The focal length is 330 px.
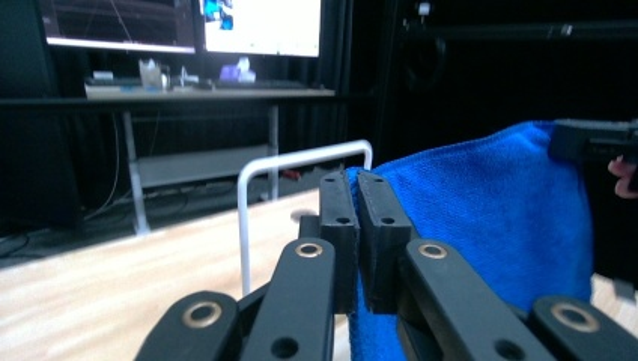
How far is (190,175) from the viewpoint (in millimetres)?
1718

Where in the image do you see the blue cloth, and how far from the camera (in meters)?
(489, 209), 0.218 meters

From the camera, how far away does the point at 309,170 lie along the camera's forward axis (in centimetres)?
271.2

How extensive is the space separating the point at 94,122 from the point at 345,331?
6.105ft

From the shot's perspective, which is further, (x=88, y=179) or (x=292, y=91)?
(x=88, y=179)

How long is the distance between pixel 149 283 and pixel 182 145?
5.821 ft

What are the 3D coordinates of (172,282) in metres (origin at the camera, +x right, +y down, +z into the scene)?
(-0.186, 0.128, 0.412)

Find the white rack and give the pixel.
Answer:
[301, 161]

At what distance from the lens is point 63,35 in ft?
4.040

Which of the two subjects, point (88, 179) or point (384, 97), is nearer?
point (384, 97)

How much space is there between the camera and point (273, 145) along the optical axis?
190.8 centimetres

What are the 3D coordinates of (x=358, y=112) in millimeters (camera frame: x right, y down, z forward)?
(196, -342, 1624)

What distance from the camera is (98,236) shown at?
5.241ft

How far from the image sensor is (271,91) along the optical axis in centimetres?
144.9

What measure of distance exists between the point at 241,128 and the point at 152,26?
2.875 ft

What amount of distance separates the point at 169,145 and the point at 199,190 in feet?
1.193

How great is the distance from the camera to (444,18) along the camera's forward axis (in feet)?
4.467

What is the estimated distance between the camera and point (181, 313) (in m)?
0.055
